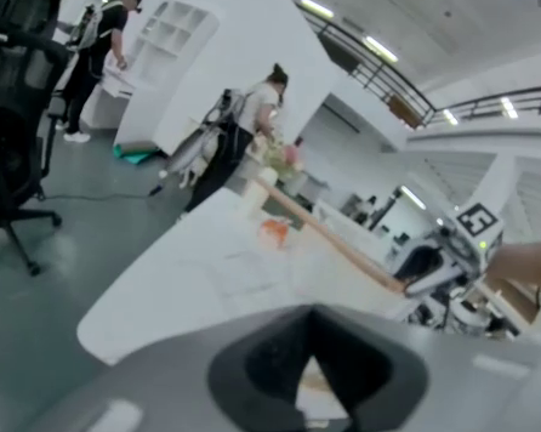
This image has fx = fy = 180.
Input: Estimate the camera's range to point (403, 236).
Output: 448.4 centimeters.
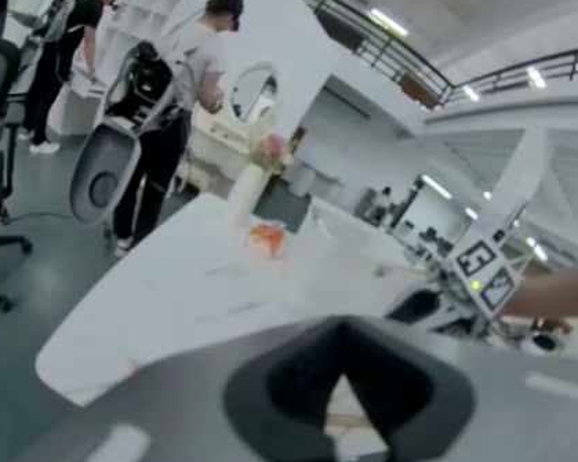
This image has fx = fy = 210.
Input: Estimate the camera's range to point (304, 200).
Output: 439.0 centimeters.
